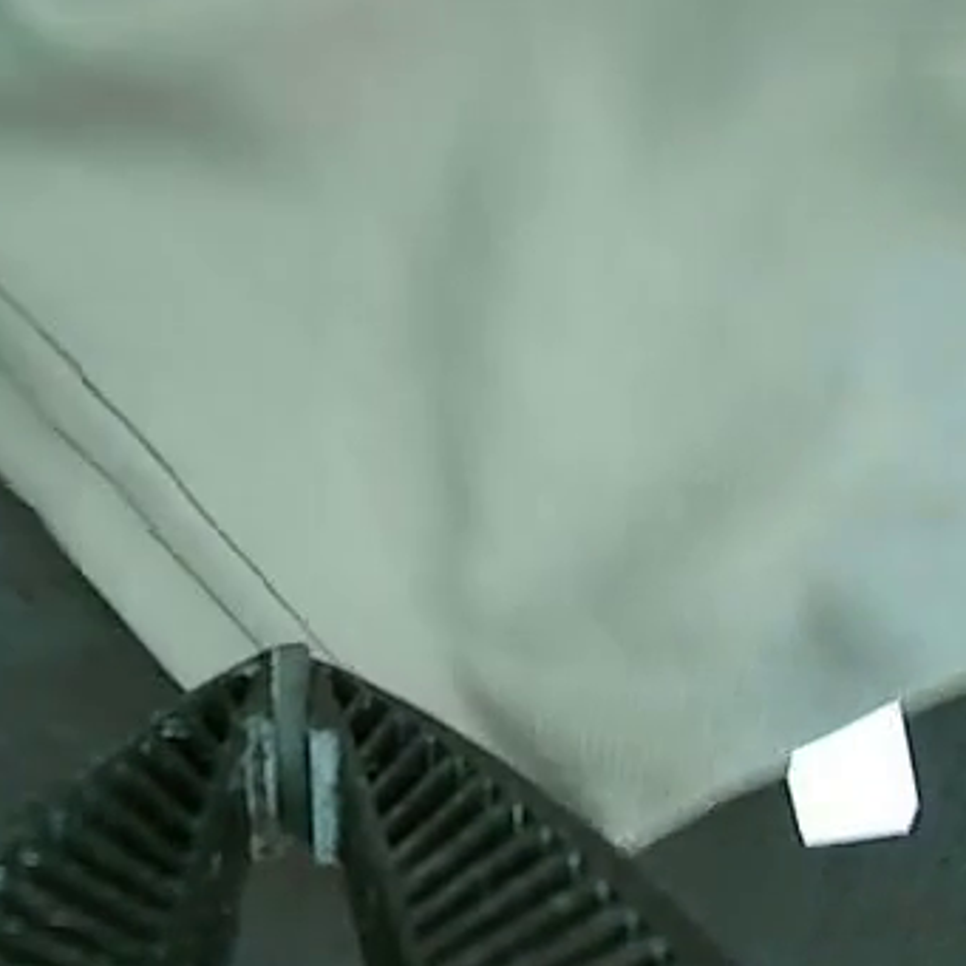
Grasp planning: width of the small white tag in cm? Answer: 1.9
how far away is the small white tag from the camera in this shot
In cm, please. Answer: 19.7
